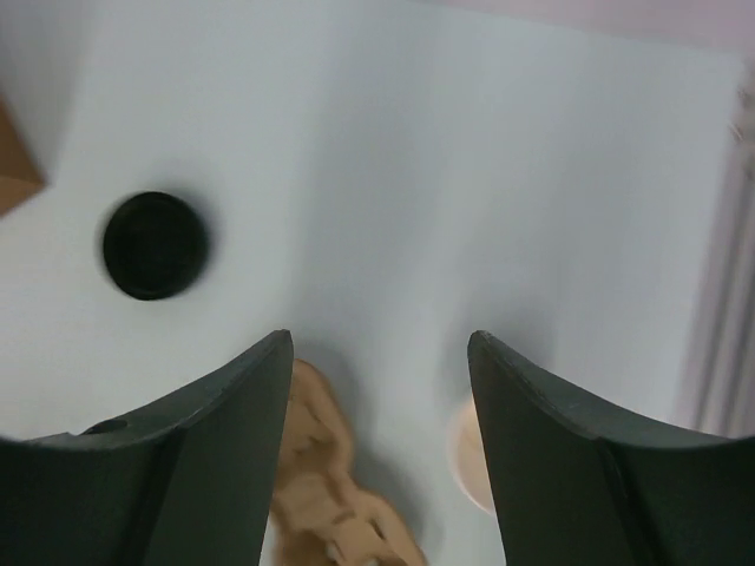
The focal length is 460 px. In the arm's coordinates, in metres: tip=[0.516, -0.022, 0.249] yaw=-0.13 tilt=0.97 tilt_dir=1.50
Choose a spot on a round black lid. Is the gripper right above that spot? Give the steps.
Round black lid: pixel (156, 242)
Going straight down, the gripper lands at: (408, 329)
Offset right in the picture ≈ -0.210 m
Offset up in the picture ≈ 0.074 m
Picture right, in the arm's axes = (cos(yaw), sin(yaw)) = (cos(-0.13), sin(-0.13)) = (0.992, -0.130)
Picture up, in the arm's axes = (-sin(yaw), cos(yaw)) = (0.130, 0.992)
Move = offset right × picture right + offset up × picture up = -0.210 × (0.992, -0.130) + 0.074 × (0.130, 0.992) = (-0.199, 0.101) m
Target = tip + move = (0.516, -0.022) + (-0.199, 0.101) = (0.317, 0.079) m
Length of the move = √((-0.199)² + 0.101²) = 0.223 m
Lined up (within 0.02 m)? 0.223 ≥ 0.02, so no
